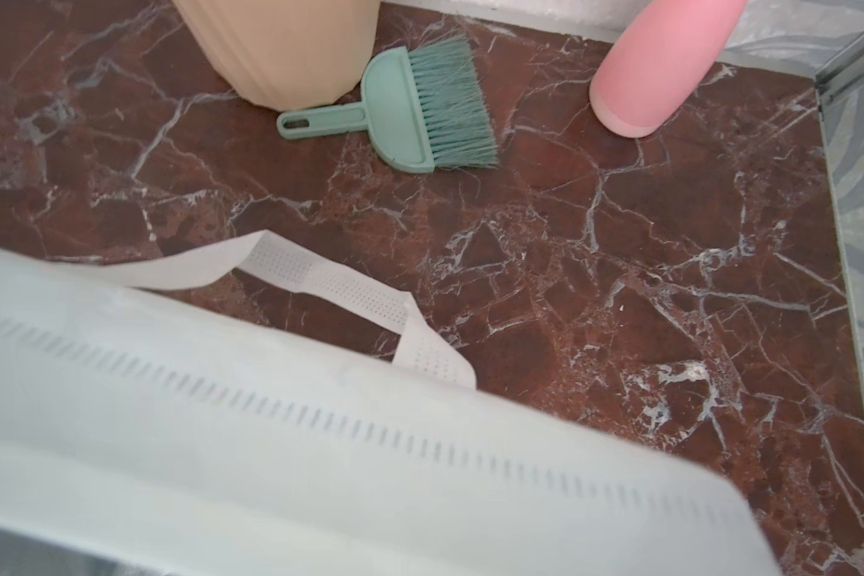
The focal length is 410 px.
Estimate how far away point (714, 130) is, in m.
0.44
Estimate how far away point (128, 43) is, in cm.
37.6
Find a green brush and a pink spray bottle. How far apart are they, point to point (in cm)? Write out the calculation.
Green brush: pixel (423, 115), depth ≈ 38.8 cm
Pink spray bottle: pixel (663, 54), depth ≈ 35.0 cm
Gap in the image plane ≈ 20.6 cm
Depth gap = 38.8 - 35.0 = 3.8 cm
Distance = √(gap in the image plane² + depth gap²) = √(20.6² + 3.8²) = 20.9 cm
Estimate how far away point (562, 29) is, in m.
0.44
